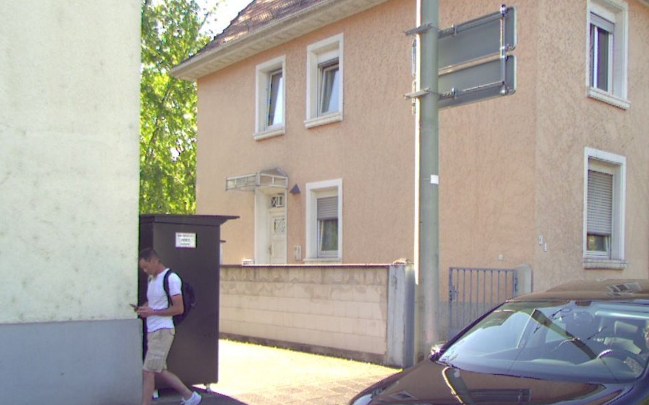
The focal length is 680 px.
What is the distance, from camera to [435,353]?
15.1 feet

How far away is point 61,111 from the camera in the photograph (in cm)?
676

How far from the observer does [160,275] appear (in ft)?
21.1

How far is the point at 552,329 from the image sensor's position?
17.4 feet

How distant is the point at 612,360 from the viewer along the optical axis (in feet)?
16.3

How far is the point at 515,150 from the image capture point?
41.6 feet

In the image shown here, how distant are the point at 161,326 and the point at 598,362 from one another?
12.5 ft

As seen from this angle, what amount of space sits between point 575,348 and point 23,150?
17.0ft

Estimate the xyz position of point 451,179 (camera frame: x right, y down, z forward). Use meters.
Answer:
(2.52, -0.43, 13.72)

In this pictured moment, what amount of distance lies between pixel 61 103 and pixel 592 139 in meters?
10.4

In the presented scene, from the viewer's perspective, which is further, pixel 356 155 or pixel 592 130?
pixel 356 155

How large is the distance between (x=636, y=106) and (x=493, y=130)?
3930mm

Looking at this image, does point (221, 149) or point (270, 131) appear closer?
point (270, 131)

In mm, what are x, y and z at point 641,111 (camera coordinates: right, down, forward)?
(6768, -1851, 15020)

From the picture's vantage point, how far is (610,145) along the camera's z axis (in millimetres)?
14097

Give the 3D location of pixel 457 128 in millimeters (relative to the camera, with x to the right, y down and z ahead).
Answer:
(2603, -1380, 13728)

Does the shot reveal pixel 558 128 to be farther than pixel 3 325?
Yes

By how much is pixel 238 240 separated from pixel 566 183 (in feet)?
31.1

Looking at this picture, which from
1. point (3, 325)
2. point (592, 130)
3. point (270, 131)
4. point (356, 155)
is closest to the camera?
point (3, 325)

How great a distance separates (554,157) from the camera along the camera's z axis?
1269 centimetres

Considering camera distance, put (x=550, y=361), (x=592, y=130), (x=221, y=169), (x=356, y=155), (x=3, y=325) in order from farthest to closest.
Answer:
(x=221, y=169), (x=356, y=155), (x=592, y=130), (x=3, y=325), (x=550, y=361)

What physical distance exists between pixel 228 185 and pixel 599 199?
9046mm

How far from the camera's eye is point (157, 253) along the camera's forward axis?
251 inches
